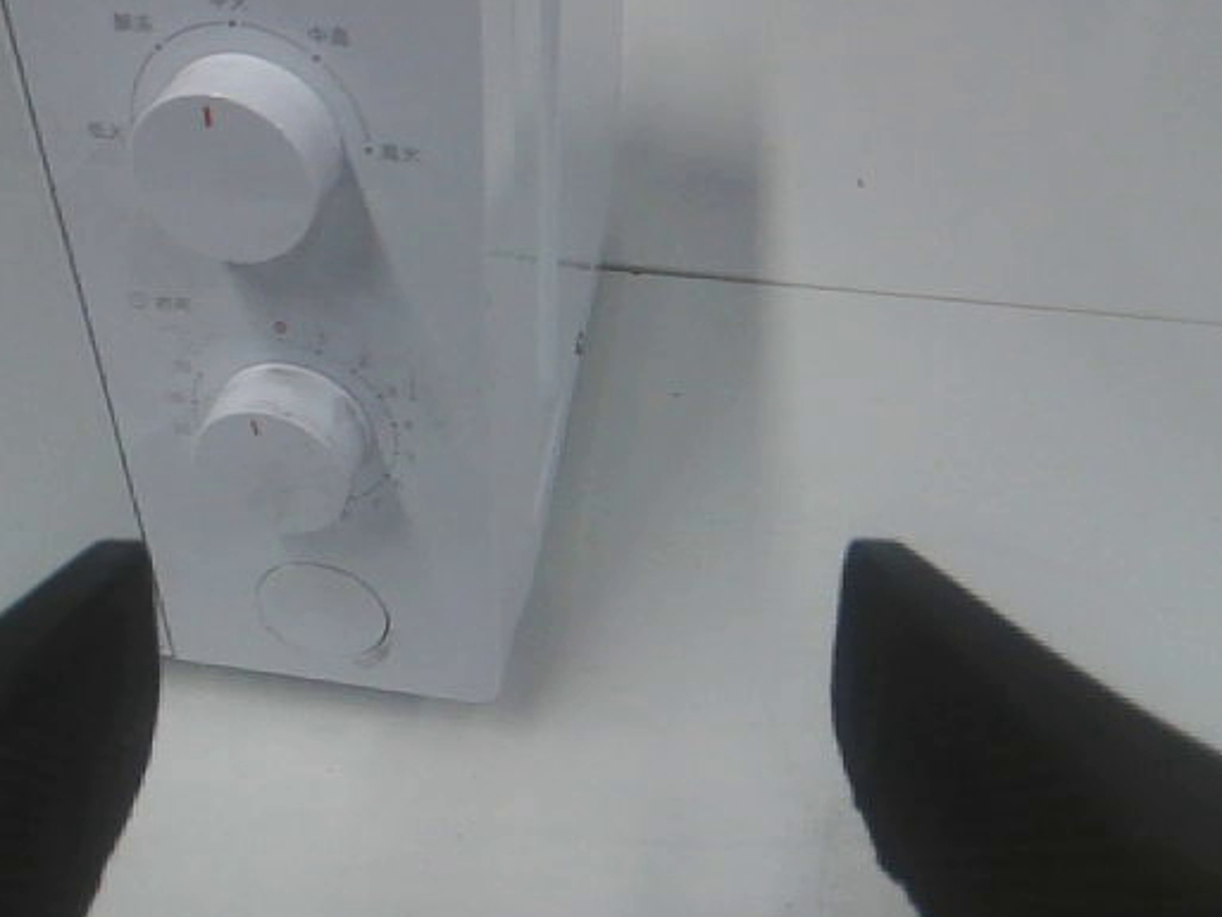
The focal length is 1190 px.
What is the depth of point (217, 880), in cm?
30.0
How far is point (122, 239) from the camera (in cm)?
25.3
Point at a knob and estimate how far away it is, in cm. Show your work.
Location: (239, 144)
Edge pixels: (184, 244), (282, 66)
Size in pixels = sqrt((282 - 184)^2 + (244 - 66)^2) = 203 px
Real size: about 3.9 cm
Depth = focal length * real size / size in pixels = 1190 * 3.9 / 203 = 22.9 cm
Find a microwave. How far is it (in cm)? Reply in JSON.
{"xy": [175, 115], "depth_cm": 21.4}
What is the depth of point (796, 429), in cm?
44.0
